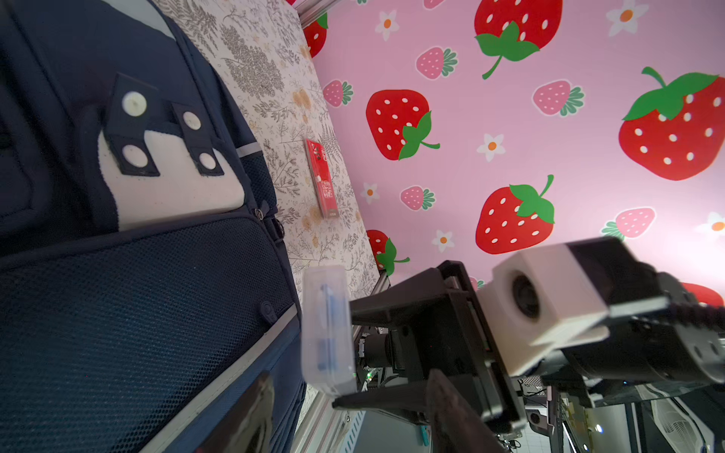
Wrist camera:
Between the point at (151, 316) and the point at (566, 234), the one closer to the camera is the point at (151, 316).
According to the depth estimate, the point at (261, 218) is 284 millimeters from the camera.
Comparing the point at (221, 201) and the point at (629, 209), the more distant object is the point at (629, 209).
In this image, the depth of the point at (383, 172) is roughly 747 millimeters.
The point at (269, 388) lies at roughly 89 millimeters from the camera.
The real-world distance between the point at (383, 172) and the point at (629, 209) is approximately 577 millimeters.
